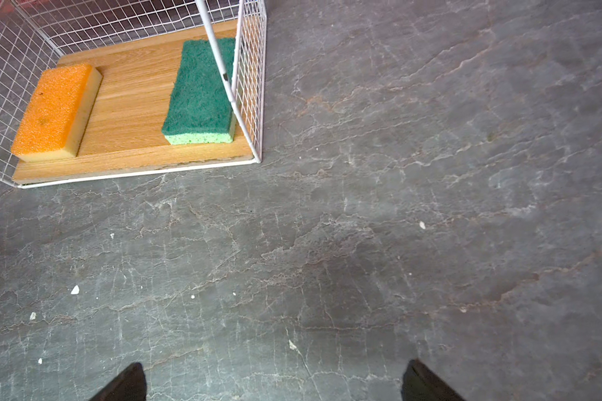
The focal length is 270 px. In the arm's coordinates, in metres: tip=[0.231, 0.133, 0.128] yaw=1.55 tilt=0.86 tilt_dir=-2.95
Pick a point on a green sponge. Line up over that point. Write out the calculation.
Green sponge: at (200, 121)
Spot straight below the gripper: (304, 357)
Gap right in the image ≈ -0.083 m
Gap up in the image ≈ 0.193 m
Image right, in the arm's axes = (cos(yaw), sin(yaw)) = (cos(1.55), sin(1.55)) = (0.021, 1.000)
Image up, in the arm's axes = (-sin(yaw), cos(yaw)) = (-1.000, 0.021)
Move = gap right × image right + gap up × image up = -0.083 × (0.021, 1.000) + 0.193 × (-1.000, 0.021) = (-0.195, -0.079) m
Target = tip + move = (0.231, 0.133) + (-0.195, -0.079) = (0.036, 0.054) m
Distance to move = √((-0.195)² + (-0.079)²) = 0.210 m
Lined up to begin with (within 0.02 m)? 0.210 ≥ 0.02, so no
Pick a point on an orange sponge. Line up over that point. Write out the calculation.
Orange sponge: at (57, 114)
Spot straight below the gripper: (304, 357)
Gap right in the image ≈ -0.262 m
Gap up in the image ≈ 0.236 m
Image right, in the arm's axes = (cos(yaw), sin(yaw)) = (cos(1.55), sin(1.55)) = (0.021, 1.000)
Image up, in the arm's axes = (-sin(yaw), cos(yaw)) = (-1.000, 0.021)
Move = gap right × image right + gap up × image up = -0.262 × (0.021, 1.000) + 0.236 × (-1.000, 0.021) = (-0.242, -0.257) m
Target = tip + move = (0.231, 0.133) + (-0.242, -0.257) = (-0.011, -0.124) m
Distance to move = √((-0.242)² + (-0.257)²) = 0.353 m
Lined up to begin with (within 0.02 m)? 0.353 ≥ 0.02, so no
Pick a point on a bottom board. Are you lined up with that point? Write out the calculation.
Bottom board: at (124, 144)
Spot straight below the gripper: (304, 357)
Gap right in the image ≈ -0.184 m
Gap up in the image ≈ 0.201 m
Image right, in the arm's axes = (cos(yaw), sin(yaw)) = (cos(1.55), sin(1.55)) = (0.021, 1.000)
Image up, in the arm's axes = (-sin(yaw), cos(yaw)) = (-1.000, 0.021)
Move = gap right × image right + gap up × image up = -0.184 × (0.021, 1.000) + 0.201 × (-1.000, 0.021) = (-0.205, -0.180) m
Target = tip + move = (0.231, 0.133) + (-0.205, -0.180) = (0.026, -0.047) m
Distance to move = √((-0.205)² + (-0.180)²) = 0.273 m
Lined up (within 0.02 m)? 0.273 ≥ 0.02, so no
